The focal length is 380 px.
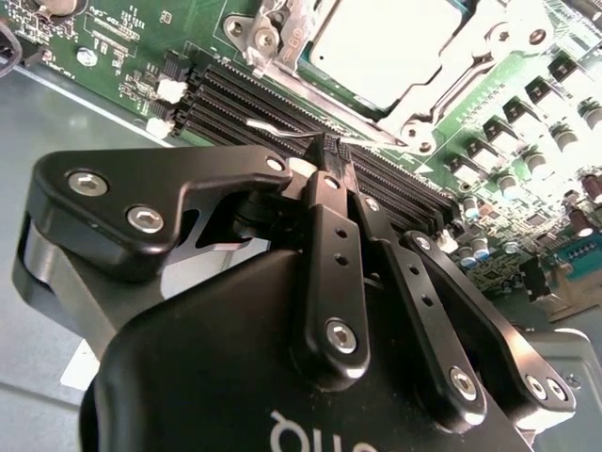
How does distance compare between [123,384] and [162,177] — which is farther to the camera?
[162,177]

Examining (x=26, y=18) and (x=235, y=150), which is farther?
(x=26, y=18)

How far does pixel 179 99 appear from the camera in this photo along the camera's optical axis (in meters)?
0.152

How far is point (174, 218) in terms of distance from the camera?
0.256 feet

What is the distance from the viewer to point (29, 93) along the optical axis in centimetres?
15.9

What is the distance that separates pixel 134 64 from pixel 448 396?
170 mm

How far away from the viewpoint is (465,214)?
0.608ft

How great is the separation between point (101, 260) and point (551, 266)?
229 mm

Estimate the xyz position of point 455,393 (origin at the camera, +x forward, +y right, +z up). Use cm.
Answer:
(6.9, 2.9, -3.2)

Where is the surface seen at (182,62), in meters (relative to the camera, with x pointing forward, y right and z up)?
(0.143, -0.045, 0.063)

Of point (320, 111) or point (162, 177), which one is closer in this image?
point (162, 177)

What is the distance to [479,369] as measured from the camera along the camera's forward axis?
98 mm

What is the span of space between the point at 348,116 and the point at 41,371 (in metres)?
0.144

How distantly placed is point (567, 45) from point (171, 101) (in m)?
0.150

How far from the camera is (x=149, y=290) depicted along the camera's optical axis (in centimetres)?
7.5

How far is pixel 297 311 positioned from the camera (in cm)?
7.5

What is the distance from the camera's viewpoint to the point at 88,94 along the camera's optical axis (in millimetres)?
174

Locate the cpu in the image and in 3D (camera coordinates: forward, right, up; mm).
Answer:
(385, 42), at (134, 31, 66)
